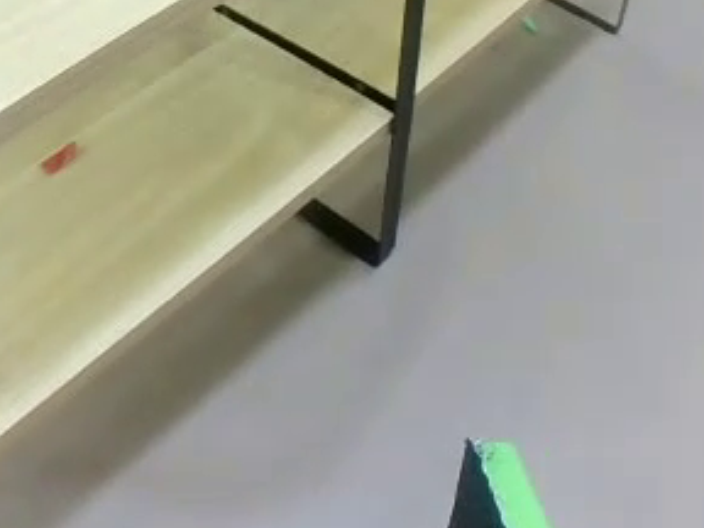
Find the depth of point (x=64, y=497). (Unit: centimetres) Around 57.8 centimetres.
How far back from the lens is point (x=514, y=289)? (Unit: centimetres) Around 70.0 centimetres.
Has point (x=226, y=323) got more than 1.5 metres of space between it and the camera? No.
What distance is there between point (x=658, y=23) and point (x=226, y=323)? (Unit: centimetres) Around 61.4 centimetres.
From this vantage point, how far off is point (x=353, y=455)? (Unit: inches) Around 23.8 inches.
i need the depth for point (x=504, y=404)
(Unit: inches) Around 25.0 inches.
